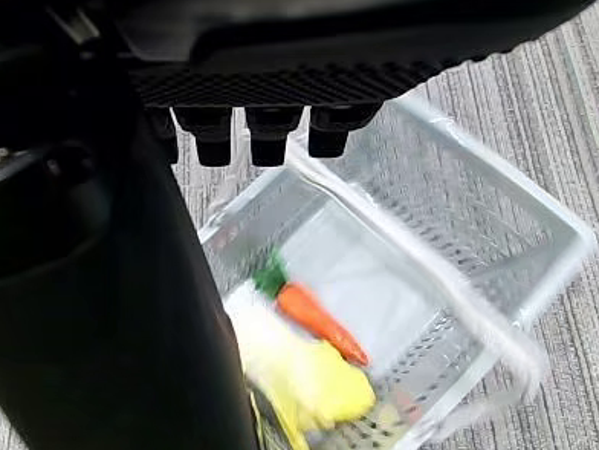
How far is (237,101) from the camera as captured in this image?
0.079 m

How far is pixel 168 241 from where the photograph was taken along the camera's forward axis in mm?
67

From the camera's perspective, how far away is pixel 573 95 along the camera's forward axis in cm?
86.5

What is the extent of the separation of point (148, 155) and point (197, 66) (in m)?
0.014

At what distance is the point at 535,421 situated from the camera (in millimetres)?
657

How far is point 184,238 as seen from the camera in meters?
0.071

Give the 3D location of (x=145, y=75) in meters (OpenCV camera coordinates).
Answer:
(-0.021, -0.020, 0.060)

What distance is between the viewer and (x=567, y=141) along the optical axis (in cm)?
83.0

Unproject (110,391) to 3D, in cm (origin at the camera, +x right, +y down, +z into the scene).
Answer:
(-2.9, 2.5, 6.5)

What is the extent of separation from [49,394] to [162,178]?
0.036m

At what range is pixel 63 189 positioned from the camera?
5.6cm

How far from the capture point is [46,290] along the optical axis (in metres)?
0.056

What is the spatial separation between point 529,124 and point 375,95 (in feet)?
2.784

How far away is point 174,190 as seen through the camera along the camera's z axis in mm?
70

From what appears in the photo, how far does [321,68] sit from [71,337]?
0.165 ft

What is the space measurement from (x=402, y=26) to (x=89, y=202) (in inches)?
1.74

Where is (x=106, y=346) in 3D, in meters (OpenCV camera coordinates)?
(-0.028, 0.017, 0.062)
